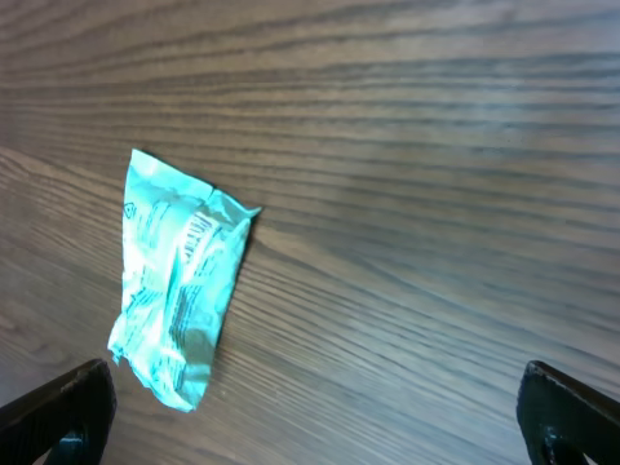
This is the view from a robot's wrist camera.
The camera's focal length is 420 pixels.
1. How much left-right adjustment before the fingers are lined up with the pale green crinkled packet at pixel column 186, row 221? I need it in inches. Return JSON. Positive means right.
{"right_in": -2.6}
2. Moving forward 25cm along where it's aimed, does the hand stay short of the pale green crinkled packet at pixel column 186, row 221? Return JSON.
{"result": false}
